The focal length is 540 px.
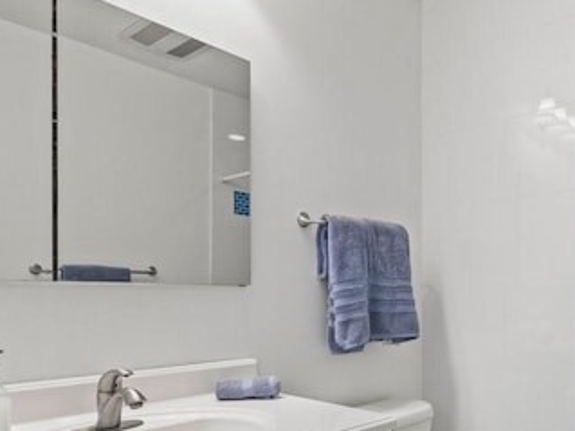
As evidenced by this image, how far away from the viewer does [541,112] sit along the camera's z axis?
1.83 m

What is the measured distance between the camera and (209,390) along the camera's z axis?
4.76ft

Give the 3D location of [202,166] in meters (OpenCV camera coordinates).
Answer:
(-0.21, -0.12, 1.56)

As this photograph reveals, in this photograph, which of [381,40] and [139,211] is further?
[381,40]

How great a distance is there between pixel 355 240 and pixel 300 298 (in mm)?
259

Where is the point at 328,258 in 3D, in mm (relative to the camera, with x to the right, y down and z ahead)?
(137, 140, 1716)

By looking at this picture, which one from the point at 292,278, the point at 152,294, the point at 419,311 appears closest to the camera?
the point at 152,294

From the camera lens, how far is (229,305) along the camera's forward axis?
5.16 ft

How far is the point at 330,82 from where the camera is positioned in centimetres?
193

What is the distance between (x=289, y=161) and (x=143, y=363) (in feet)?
2.46

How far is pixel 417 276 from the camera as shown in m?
2.14

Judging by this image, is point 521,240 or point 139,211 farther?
point 521,240

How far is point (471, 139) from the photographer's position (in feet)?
6.76

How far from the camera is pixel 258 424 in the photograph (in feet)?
3.74

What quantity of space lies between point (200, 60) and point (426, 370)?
1.38 metres

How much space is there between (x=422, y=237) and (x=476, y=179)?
32 cm

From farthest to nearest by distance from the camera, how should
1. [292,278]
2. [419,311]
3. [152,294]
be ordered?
1. [419,311]
2. [292,278]
3. [152,294]

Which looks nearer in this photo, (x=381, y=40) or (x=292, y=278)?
(x=292, y=278)

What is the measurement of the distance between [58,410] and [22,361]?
4.9 inches

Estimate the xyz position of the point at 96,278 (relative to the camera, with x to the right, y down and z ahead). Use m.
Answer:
(-0.42, 0.16, 1.34)

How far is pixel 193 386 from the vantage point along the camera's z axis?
1.42 m

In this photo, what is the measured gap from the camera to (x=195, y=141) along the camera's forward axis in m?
1.56

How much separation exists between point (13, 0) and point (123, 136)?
32 centimetres
